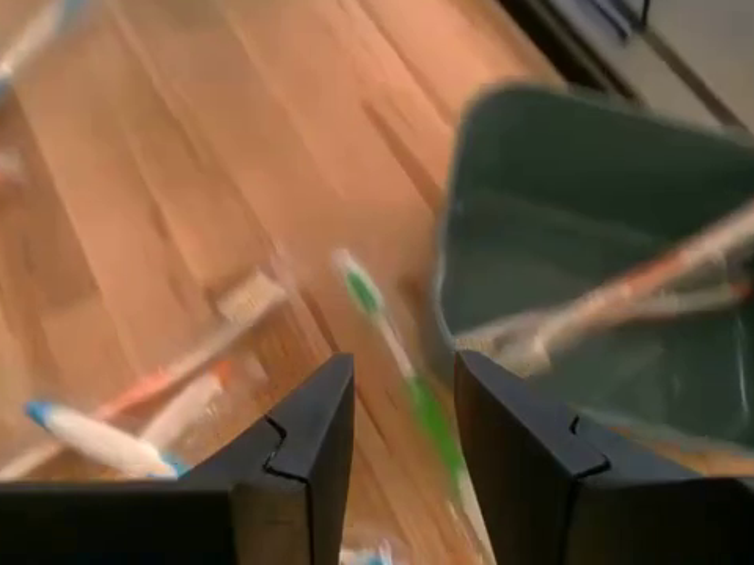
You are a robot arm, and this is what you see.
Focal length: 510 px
### How much higher or lower than the tool line is the teal bin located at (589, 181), as seen by the wrist camera?
Up by 1.1 centimeters.

### How far must the jaws travel forward to reach the level of the toothbrush located at (104, 441)?
7.8 centimeters.

### how much to move the arm left or right and up or down so it lines up with the toothbrush located at (104, 441)
Left by 11.9 centimeters / down by 8.1 centimeters.

### Should the TCP slide left or right to align with the teal bin?
Right.

